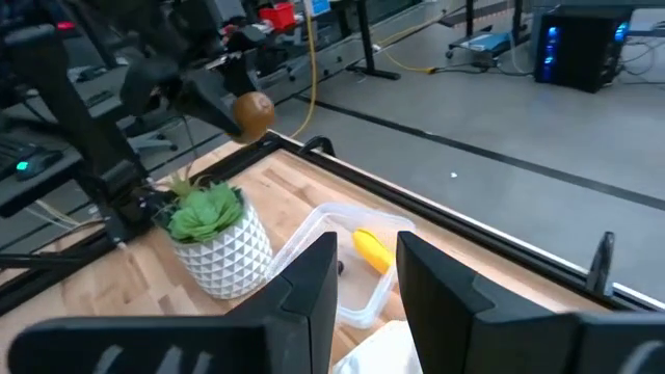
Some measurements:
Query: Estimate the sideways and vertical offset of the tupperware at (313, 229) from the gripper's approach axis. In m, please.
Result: Left: 0.052 m, down: 0.196 m
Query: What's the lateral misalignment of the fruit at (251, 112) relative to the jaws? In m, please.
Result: Left: 0.114 m
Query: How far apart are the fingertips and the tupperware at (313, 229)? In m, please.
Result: 0.436 m
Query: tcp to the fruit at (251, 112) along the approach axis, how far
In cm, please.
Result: 30.9 cm
